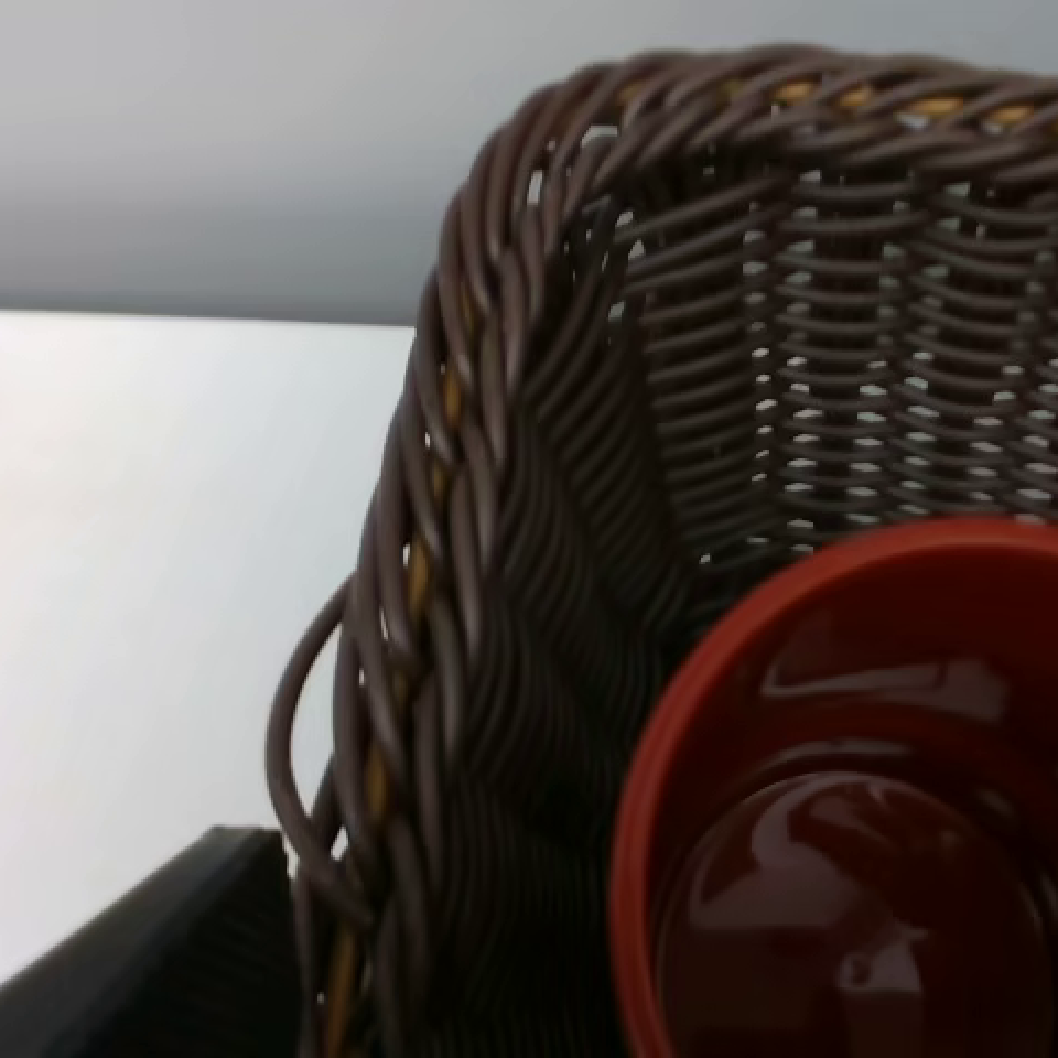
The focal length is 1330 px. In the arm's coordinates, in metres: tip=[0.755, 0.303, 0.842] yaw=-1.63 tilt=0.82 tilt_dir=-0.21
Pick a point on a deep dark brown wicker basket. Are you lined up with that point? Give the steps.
Deep dark brown wicker basket: pixel (761, 307)
Spot straight below the gripper: (621, 969)
Offset right in the picture: about 0.016 m
Offset up in the picture: about 0.091 m
Picture right, in the arm's axes = (cos(yaw), sin(yaw)) = (cos(-1.63), sin(-1.63)) = (-0.059, -0.998)
Picture up, in the arm's axes = (-sin(yaw), cos(yaw)) = (0.998, -0.059)
Move = offset right * picture right + offset up * picture up = 0.016 * (-0.059, -0.998) + 0.091 * (0.998, -0.059) = (0.090, -0.021) m
Goal = tip + move = (0.755, 0.303) + (0.090, -0.021) = (0.845, 0.282) m
Distance to move = sqrt(0.090^2 + (-0.021)^2) = 0.092 m
Lined up (within 0.02 m)? 0.092 >= 0.02, so no
